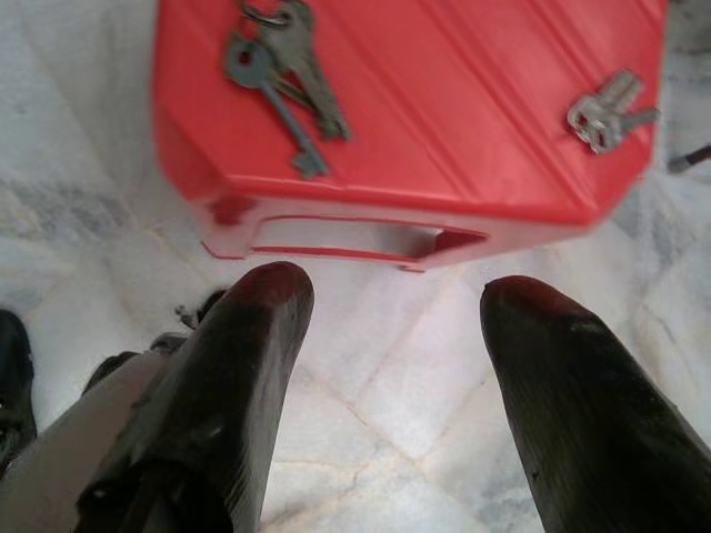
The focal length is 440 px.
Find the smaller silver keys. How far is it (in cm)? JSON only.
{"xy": [604, 108], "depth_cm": 23.4}
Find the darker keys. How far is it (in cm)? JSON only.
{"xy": [282, 69], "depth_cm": 19.1}
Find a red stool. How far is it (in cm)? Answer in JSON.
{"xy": [443, 101], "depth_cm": 21.6}
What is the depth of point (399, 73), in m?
0.210
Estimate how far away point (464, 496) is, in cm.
69.1
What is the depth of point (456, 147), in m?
0.217
